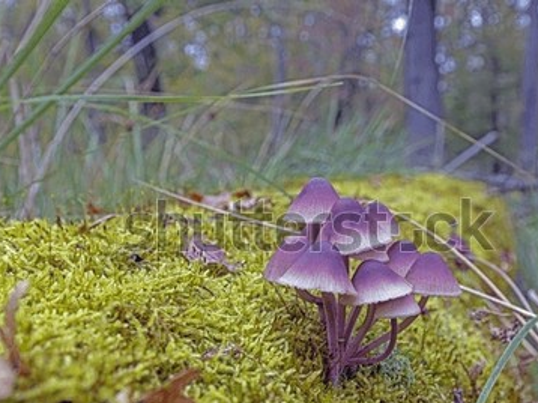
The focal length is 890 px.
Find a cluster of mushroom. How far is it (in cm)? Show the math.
Position in the image: (355, 274)
Opposite edges: (302, 188), (395, 343)
Span in pixels = sqrt((395 - 302)^2 + (343 - 188)^2) = 181 px
True span ≈ 7.8 cm
Distance from the camera = focal length * true span / span in pixels = 890 * 7.8 / 181 = 38.4 cm
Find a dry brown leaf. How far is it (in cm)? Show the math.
Position in the image: (12, 328)
Opposite edges: (17, 372), (20, 281)
Span in pixels = sqrt((20 - 17)^2 + (372 - 281)^2) = 91 px
True span ≈ 3.1 cm
Distance from the camera = focal length * true span / span in pixels = 890 * 3.1 / 91 = 30.3 cm
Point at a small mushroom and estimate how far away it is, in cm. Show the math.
Position in the image: (328, 284)
Opposite edges: (314, 242), (337, 382)
Span in pixels = sqrt((337 - 314)^2 + (382 - 242)^2) = 142 px
True span ≈ 5.7 cm
Distance from the camera = focal length * true span / span in pixels = 890 * 5.7 / 142 = 35.7 cm
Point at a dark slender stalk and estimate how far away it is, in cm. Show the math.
Position in the image: (331, 339)
Opposite edges: (326, 292), (335, 384)
Span in pixels = sqrt((335 - 326)^2 + (384 - 292)^2) = 92 px
True span ≈ 4.0 cm
Distance from the camera = focal length * true span / span in pixels = 890 * 4.0 / 92 = 38.7 cm
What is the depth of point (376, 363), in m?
0.406
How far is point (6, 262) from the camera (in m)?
0.387
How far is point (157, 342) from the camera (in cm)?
34.9
